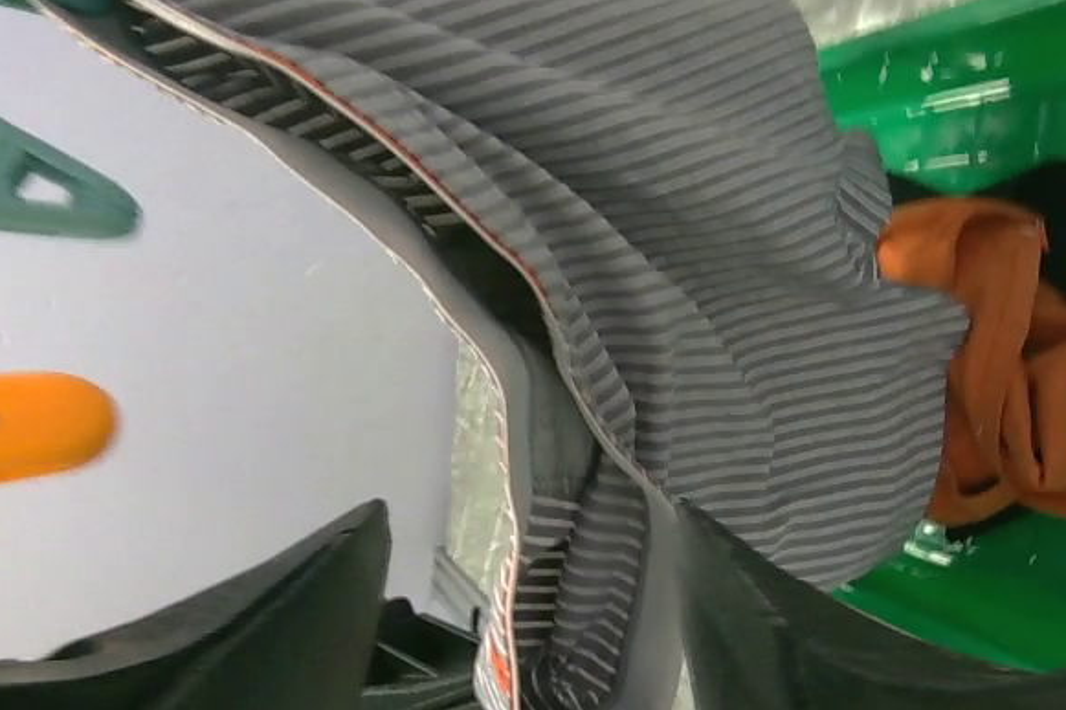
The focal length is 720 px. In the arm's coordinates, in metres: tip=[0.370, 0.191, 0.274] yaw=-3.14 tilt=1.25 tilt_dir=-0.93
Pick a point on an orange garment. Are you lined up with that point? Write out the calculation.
Orange garment: pixel (1035, 433)
Going straight down, the gripper lands at: (1064, 481)
Offset right in the picture ≈ -0.011 m
Offset up in the picture ≈ 0.016 m
Picture right, in the arm's axes = (cos(yaw), sin(yaw)) = (cos(-3.14), sin(-3.14)) = (-1.000, -0.002)
Picture up, in the arm's axes = (-sin(yaw), cos(yaw)) = (0.002, -1.000)
Move = offset right × picture right + offset up × picture up = -0.011 × (-1.000, -0.002) + 0.016 × (0.002, -1.000) = (0.011, -0.016) m
New position = tip + move = (0.370, 0.191) + (0.011, -0.016) = (0.381, 0.175) m
Length of the move = √(0.011² + (-0.016)²) = 0.019 m
Lined up (within 0.02 m)? 0.019 < 0.02, so yes
